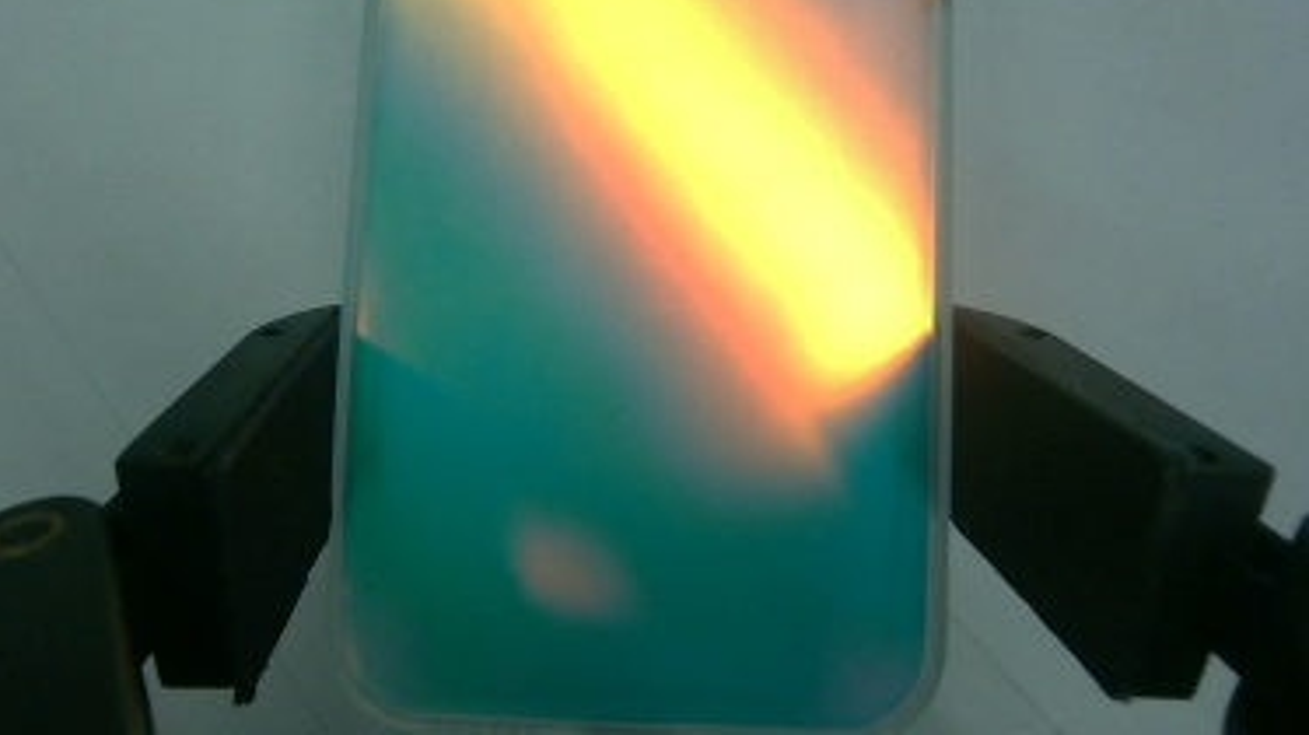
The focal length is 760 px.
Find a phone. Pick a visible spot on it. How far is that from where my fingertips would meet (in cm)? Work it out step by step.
Where the fingertips would meet: at (626, 358), depth ~ 11.2 cm
Phone: at (642, 526), depth ~ 8.2 cm
Ahead = object depth - fingertip depth = 8.2 - 11.2 = -3.0 cm
Right of the fingertips ~ -0.1 cm
Down from the fingertips ~ 1.6 cm
Total distance = sqrt(ahead**2 + right**2 + down**2) = sqrt((-3.0)**2 + (-0.1)**2 + 1.6**2) = 3.4 cm
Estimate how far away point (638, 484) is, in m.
0.082
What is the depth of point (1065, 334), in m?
0.137
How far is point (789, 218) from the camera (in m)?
0.084
